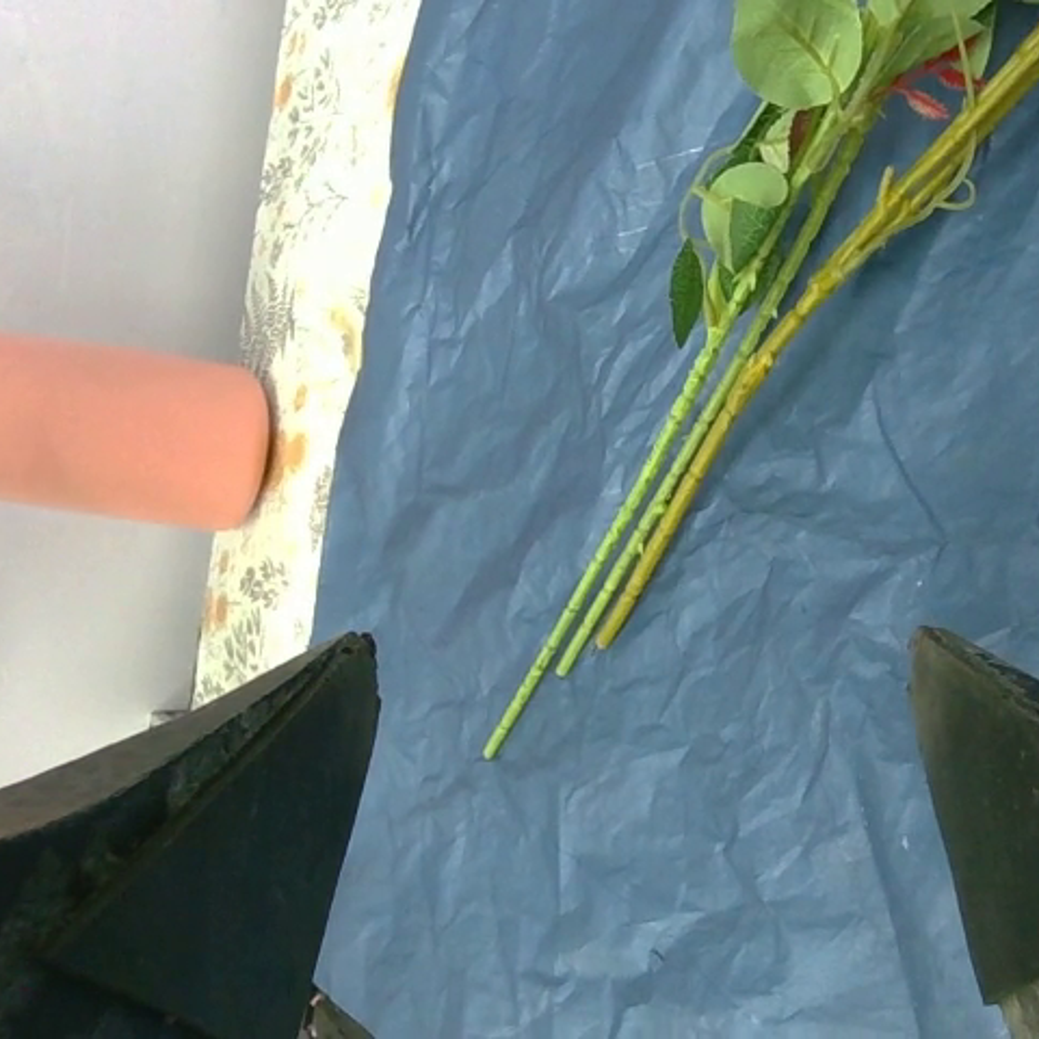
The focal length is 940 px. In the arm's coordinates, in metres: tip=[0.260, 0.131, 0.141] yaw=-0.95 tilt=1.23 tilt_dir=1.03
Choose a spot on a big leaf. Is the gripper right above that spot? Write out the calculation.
Big leaf: at (795, 42)
Where the gripper would land: (1037, 660)
Gap right in the image: about -0.020 m
Gap up in the image: about 0.153 m
Image right, in the arm's axes = (cos(yaw), sin(yaw)) = (cos(-0.95), sin(-0.95)) = (0.582, -0.813)
Image up, in the arm's axes = (-sin(yaw), cos(yaw)) = (0.813, 0.582)
Move = gap right * image right + gap up * image up = -0.020 * (0.582, -0.813) + 0.153 * (0.813, 0.582) = (0.113, 0.105) m
Goal = tip + move = (0.260, 0.131) + (0.113, 0.105) = (0.373, 0.236) m
Distance to move = sqrt(0.113^2 + 0.105^2) = 0.154 m
Lined up (within 0.02 m)? 0.154 >= 0.02, so no
